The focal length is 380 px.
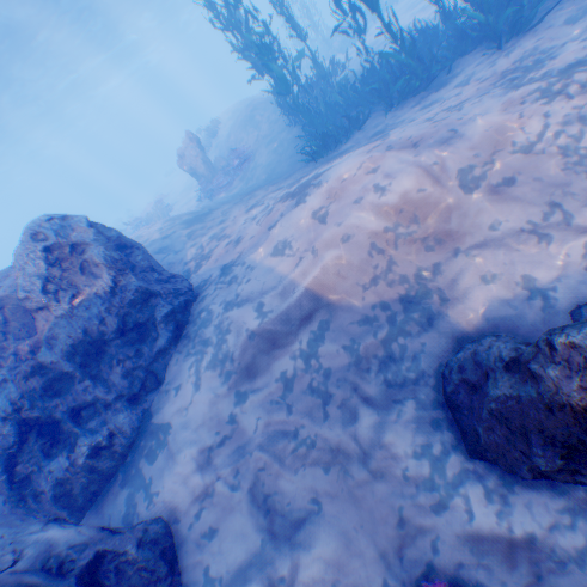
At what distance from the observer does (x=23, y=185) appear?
64665 mm

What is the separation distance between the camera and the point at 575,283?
161 inches

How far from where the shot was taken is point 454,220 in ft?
16.3

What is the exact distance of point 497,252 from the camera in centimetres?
459

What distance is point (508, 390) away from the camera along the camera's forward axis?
310cm

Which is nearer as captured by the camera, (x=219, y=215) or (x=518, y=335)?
(x=518, y=335)

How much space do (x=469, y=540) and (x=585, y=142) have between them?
479cm

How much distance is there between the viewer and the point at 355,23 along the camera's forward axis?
1073 centimetres

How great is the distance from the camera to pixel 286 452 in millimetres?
4686

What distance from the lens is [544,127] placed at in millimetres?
4942

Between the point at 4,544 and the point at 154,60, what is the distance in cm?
6871

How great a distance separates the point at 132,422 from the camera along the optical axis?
5940 millimetres

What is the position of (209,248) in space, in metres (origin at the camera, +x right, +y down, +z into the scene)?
(-1.92, -1.07, 8.94)

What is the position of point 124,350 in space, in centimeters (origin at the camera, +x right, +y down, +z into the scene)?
(-276, 93, 649)

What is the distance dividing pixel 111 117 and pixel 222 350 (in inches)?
3263

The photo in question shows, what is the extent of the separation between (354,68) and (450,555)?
19.0m

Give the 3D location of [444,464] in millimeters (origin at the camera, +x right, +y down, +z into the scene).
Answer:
(1585, 1781, 4004)

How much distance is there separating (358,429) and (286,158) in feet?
37.7

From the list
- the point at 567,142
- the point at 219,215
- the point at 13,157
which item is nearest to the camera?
the point at 567,142

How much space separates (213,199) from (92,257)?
12220 mm

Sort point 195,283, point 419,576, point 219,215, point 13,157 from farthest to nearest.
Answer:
point 13,157, point 219,215, point 195,283, point 419,576

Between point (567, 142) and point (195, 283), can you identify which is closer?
point (567, 142)

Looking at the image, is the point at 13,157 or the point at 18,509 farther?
the point at 13,157
